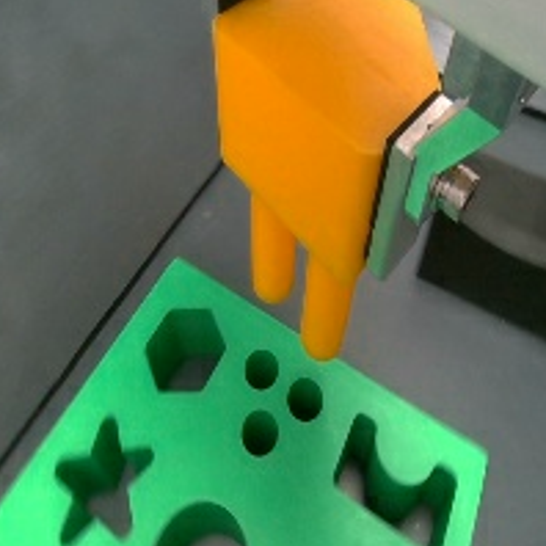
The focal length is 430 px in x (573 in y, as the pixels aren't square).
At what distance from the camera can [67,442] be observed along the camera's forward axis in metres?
0.258

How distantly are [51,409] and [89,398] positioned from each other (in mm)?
73

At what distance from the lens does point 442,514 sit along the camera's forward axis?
0.251m

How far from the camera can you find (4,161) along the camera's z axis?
315 mm

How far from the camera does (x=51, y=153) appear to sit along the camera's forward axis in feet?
1.102

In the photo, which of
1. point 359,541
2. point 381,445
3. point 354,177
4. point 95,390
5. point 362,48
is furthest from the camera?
point 95,390

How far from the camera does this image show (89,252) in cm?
34.9

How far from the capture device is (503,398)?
0.315 meters

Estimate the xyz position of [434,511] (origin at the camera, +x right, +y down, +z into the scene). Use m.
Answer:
(0.103, 0.115, 0.276)

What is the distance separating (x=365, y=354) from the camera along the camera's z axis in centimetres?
33.6

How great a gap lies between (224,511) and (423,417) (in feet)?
0.403

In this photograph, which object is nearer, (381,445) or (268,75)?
(268,75)

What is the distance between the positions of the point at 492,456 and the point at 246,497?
17.5cm

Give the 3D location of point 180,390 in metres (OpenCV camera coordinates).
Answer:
(-0.068, 0.065, 0.324)

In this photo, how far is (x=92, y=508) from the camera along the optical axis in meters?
0.287

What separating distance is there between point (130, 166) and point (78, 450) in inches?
7.49

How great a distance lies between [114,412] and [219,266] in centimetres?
14.3

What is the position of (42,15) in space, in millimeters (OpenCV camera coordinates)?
(-183, -154, 339)

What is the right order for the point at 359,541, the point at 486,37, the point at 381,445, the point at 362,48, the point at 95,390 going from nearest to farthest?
1. the point at 486,37
2. the point at 362,48
3. the point at 359,541
4. the point at 381,445
5. the point at 95,390

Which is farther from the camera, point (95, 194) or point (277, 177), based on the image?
point (95, 194)

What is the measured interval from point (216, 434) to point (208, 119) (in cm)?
25.5

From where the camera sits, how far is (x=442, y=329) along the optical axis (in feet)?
1.129

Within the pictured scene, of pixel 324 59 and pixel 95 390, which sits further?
pixel 95 390
